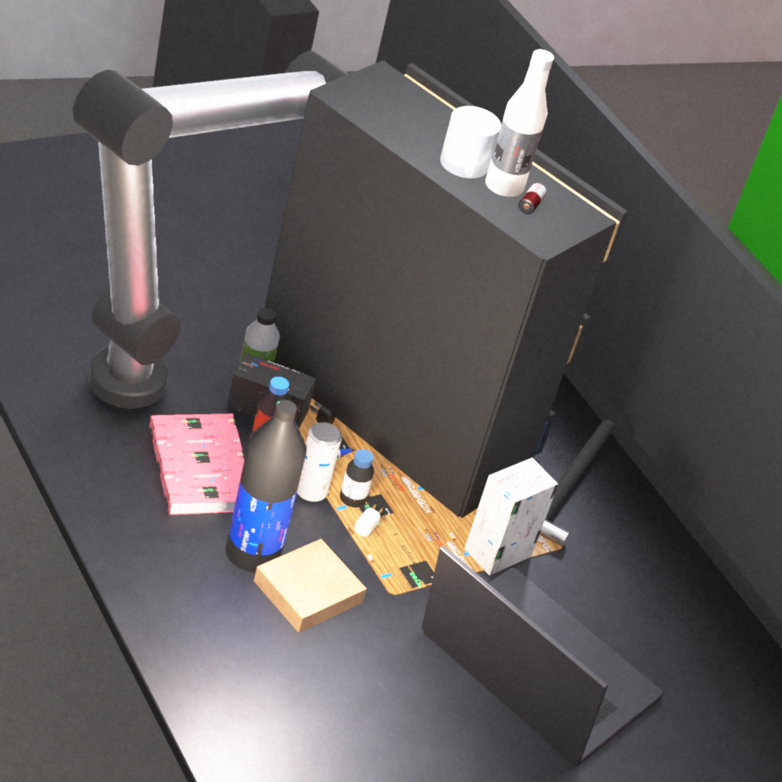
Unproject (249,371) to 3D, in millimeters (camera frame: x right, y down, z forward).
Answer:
(-235, -33, 3147)

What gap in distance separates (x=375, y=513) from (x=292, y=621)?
0.261 metres

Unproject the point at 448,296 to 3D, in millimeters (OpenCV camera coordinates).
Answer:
(88, -145, 2911)

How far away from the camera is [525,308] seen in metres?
2.807

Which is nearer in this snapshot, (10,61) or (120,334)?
(120,334)

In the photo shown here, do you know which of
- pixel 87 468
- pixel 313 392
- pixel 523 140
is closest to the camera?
pixel 523 140

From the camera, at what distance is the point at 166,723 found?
8.785 feet

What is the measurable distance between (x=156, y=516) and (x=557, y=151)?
102.5 cm

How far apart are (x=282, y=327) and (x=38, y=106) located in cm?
230.7

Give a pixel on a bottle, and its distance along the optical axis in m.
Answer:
[357, 479], 3.026 m

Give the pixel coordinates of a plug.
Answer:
[367, 521]

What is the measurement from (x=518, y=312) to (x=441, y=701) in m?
0.589

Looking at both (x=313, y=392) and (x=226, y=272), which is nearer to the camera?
(x=313, y=392)

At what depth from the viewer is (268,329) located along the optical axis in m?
3.158

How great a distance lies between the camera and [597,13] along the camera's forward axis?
591.4cm

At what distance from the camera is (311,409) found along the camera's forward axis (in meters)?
3.200

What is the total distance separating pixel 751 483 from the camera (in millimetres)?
3111

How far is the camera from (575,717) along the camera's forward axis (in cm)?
270.6

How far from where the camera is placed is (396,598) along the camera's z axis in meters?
2.943
